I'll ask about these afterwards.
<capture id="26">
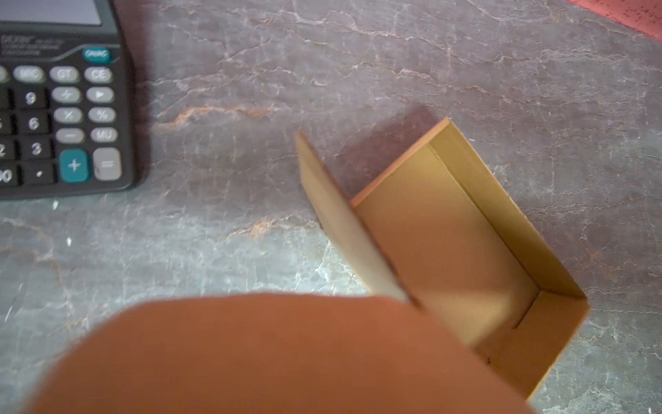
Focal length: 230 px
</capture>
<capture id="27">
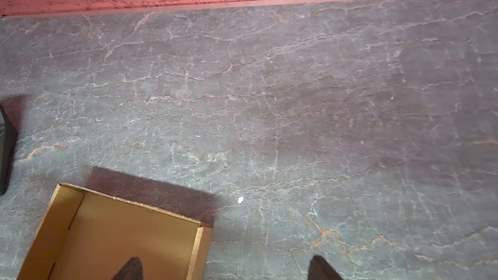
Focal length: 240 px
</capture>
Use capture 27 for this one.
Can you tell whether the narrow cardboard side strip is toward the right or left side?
left

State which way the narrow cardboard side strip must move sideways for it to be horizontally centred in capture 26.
left

